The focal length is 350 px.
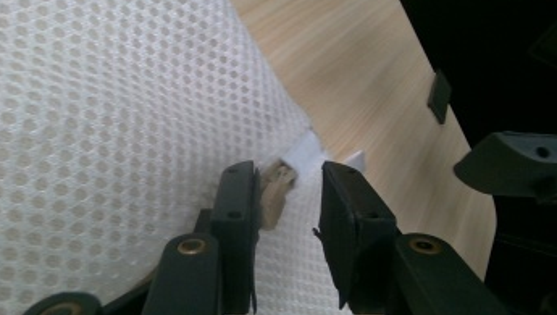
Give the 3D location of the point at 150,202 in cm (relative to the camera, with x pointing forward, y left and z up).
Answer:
(10.1, 3.8, -1.3)

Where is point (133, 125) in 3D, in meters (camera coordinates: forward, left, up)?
(0.102, 0.043, 0.010)

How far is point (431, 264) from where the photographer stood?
6.6 centimetres

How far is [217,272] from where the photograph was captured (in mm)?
60

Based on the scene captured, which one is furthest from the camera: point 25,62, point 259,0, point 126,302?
point 259,0

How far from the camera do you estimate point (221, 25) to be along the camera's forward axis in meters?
0.13

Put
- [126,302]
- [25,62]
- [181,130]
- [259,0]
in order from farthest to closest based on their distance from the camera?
[259,0] → [181,130] → [25,62] → [126,302]

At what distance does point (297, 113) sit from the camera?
0.515ft

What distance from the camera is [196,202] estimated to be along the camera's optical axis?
3.82 inches

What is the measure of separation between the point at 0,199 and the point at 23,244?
12 mm

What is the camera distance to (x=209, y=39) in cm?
12.9

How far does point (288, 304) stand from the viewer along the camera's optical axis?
0.13 meters

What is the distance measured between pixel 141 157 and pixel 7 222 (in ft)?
0.12

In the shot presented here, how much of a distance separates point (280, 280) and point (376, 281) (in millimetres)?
61

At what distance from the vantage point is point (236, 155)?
130 mm

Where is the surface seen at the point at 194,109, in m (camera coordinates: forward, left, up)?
(0.121, 0.029, 0.017)

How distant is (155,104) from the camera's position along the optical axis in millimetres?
110

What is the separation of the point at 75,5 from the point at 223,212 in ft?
0.25

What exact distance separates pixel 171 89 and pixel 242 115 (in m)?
0.03

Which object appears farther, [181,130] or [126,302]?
[181,130]

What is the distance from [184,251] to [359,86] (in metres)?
0.16

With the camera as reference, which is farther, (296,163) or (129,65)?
(296,163)
